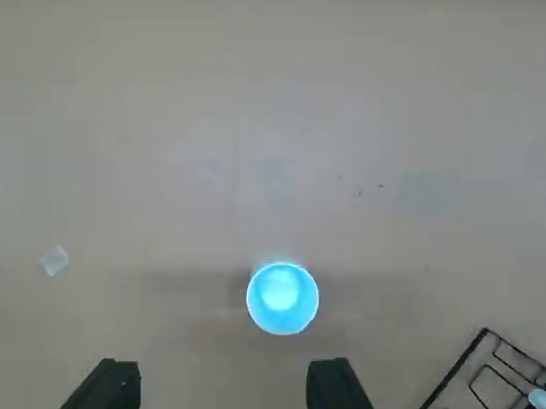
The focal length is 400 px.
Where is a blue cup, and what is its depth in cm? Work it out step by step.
Location: (283, 298)
Opposite edges: (282, 261), (282, 335)
Apparent span = 335 − 261 = 74 px
Physical span ≈ 10.1 cm
Distance = focal length × physical span / apparent span = 400 × 10.1 / 74 = 54.6 cm
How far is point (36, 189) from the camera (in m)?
0.576
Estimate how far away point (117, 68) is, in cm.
55.8
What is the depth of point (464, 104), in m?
0.552
